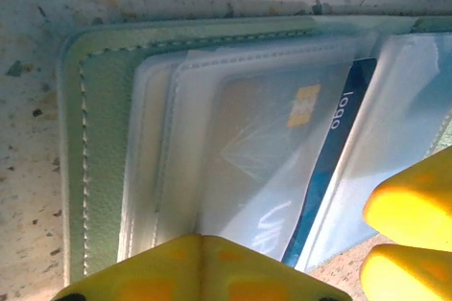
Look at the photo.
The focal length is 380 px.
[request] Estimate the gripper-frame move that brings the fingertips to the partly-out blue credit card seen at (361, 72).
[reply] right by 4.3 cm, up by 3.8 cm, forward by 2.9 cm
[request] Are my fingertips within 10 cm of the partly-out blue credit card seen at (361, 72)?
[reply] yes
